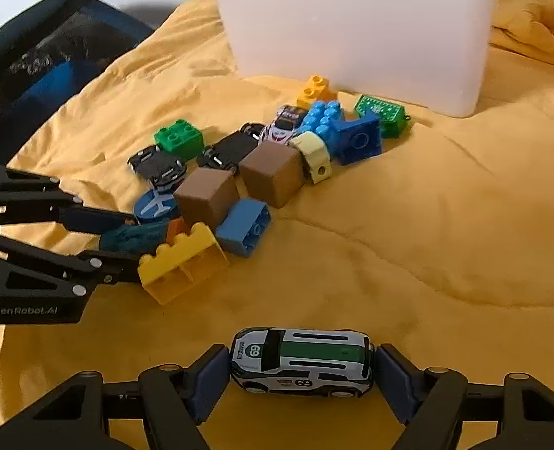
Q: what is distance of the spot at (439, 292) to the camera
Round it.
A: 18 centimeters
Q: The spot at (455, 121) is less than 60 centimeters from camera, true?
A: yes
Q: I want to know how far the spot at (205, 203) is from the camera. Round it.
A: 22 centimeters
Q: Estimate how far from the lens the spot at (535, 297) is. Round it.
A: 16 centimeters
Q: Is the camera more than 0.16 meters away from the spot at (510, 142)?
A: yes
